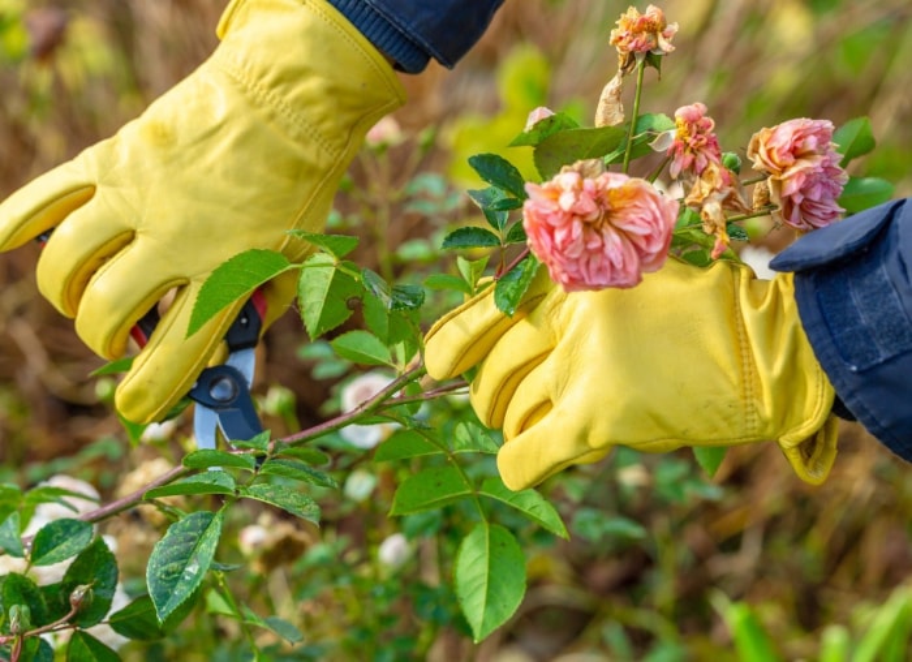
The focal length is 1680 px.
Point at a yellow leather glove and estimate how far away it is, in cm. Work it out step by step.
Position in the image: (640, 369)
Endpoints: (429, 365), (827, 381)
Apparent size = √((827 - 429)² + (381 - 365)²) = 398 px
True size ≈ 18.6 cm
Depth = focal length · true size / apparent size = 1680 · 18.6 / 398 = 78.5 cm
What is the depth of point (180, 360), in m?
0.917
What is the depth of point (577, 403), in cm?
78.2
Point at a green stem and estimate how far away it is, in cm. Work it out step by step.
Position in the image: (635, 114)
Endpoints: (624, 173), (644, 59)
Apparent size = √((644 - 624)² + (173 - 59)²) = 116 px
True size ≈ 5.3 cm
Depth = focal length · true size / apparent size = 1680 · 5.3 / 116 = 76.8 cm
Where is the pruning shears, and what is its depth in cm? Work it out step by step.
Position in the image: (219, 379)
Endpoints: (50, 231), (253, 434)
Apparent size = √((253 - 50)² + (434 - 231)²) = 287 px
True size ≈ 15.9 cm
Depth = focal length · true size / apparent size = 1680 · 15.9 / 287 = 93.1 cm
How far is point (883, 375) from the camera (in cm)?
76.9
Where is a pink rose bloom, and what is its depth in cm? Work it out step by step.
Position in the image: (598, 228)
Endpoints: (523, 223), (670, 233)
Apparent size = √((670 - 523)² + (233 - 223)²) = 147 px
True size ≈ 6.2 cm
Depth = focal length · true size / apparent size = 1680 · 6.2 / 147 = 70.9 cm
